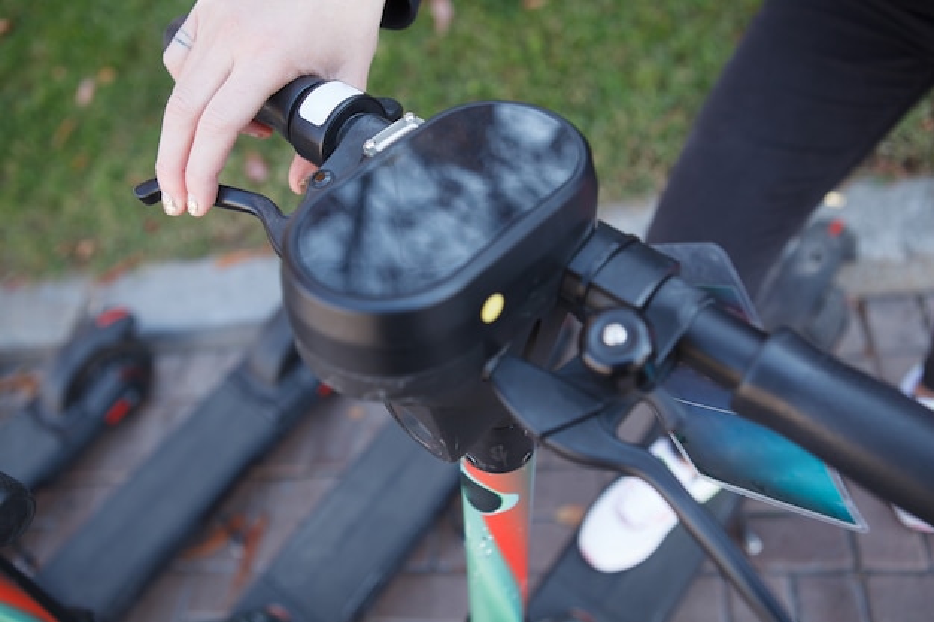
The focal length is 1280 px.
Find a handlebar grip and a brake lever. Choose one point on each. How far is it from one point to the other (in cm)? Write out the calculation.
Handlebar grip: pixel (309, 109), depth ≈ 69.3 cm
Brake lever: pixel (233, 205), depth ≈ 67.7 cm
Offset across the image ≈ 6.6 cm
Depth offset = 69.3 - 67.7 = 1.6 cm
Straight-line distance = sqrt(offset across the image^2 + depth offset^2) = sqrt(6.6^2 + 1.6^2) = 6.8 cm
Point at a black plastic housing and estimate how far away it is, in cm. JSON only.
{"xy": [440, 263], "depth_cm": 56.2}
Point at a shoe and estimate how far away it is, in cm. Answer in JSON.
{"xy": [636, 515], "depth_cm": 115.0}
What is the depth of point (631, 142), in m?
1.575
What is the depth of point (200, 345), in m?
1.595
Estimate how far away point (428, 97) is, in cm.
171.9
